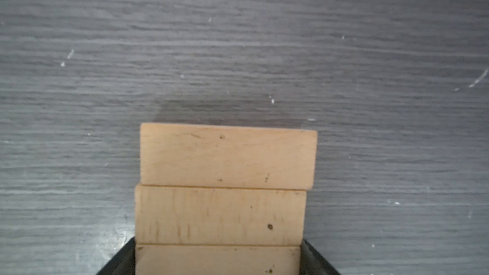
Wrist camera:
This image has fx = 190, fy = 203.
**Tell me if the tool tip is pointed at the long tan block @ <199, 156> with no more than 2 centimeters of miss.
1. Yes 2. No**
2

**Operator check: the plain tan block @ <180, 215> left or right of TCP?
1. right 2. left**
2

